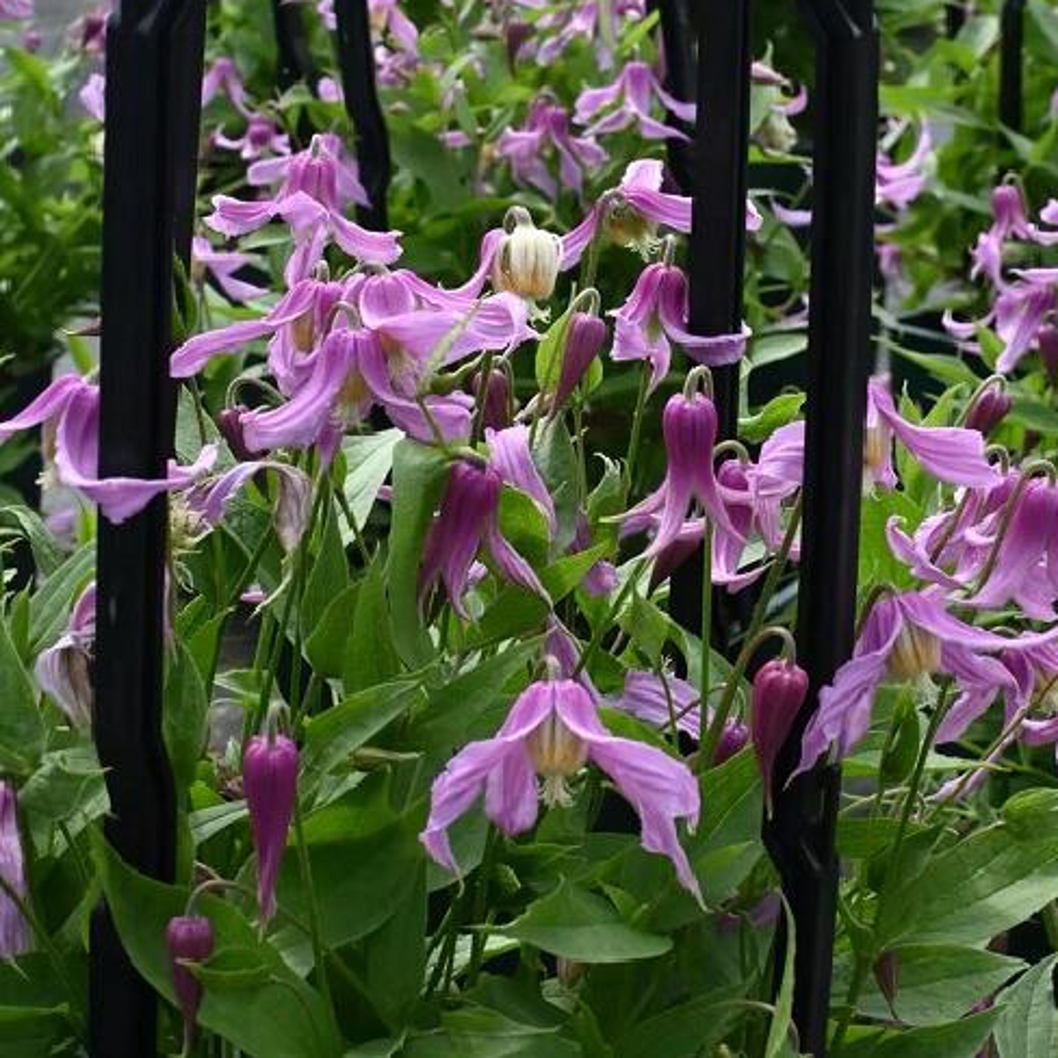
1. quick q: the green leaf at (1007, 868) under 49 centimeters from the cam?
no
